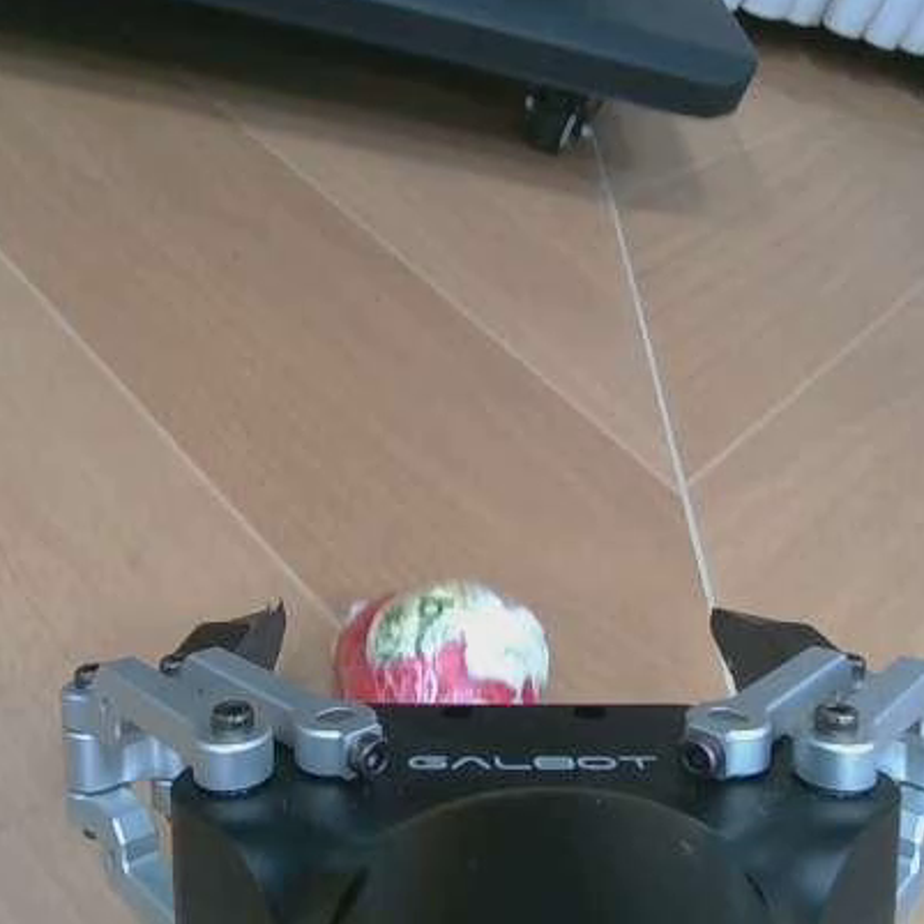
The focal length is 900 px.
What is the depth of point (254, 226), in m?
0.384
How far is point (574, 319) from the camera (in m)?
0.402
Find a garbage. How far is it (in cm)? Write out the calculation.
Location: (441, 646)
Edge pixels: (339, 642), (547, 642)
Span in pixels = 547 − 339 = 208 px
Actual span ≈ 5.2 cm
Depth = focal length × actual span / span in pixels = 900 × 5.2 / 208 = 22.5 cm
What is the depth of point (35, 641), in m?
0.239
